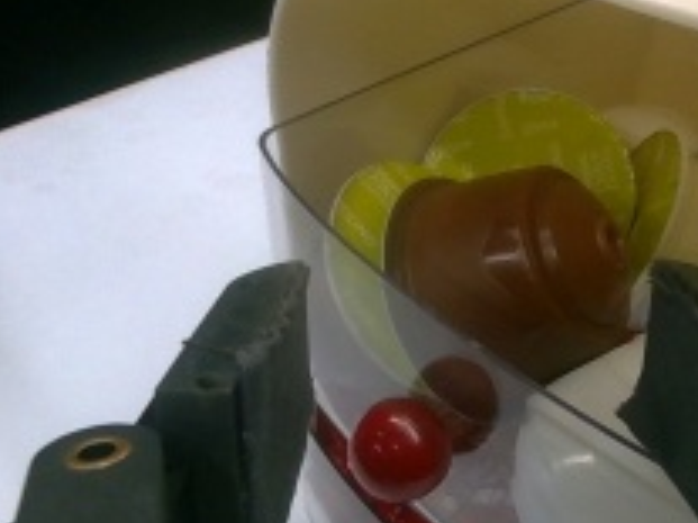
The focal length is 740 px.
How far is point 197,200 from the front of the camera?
1.326 ft

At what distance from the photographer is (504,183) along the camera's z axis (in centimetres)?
13.4

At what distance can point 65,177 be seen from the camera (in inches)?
16.55

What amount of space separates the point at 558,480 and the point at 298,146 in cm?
8.9

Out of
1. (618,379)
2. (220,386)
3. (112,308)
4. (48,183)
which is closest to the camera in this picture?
(220,386)

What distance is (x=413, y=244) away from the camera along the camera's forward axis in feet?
0.444

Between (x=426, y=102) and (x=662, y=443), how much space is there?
107 millimetres

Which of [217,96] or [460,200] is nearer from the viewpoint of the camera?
[460,200]

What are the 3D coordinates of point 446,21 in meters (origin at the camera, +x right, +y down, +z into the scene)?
(0.022, -0.054, 0.164)

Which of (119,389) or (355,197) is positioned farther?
(119,389)

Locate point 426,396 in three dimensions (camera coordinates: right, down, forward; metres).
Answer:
(0.014, 0.024, 0.132)

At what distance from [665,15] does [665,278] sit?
0.033 metres

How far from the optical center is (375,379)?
0.138m

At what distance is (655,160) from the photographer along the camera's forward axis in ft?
0.556

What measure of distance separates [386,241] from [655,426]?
0.210ft

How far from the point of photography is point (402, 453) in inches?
4.65

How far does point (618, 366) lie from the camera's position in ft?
0.363
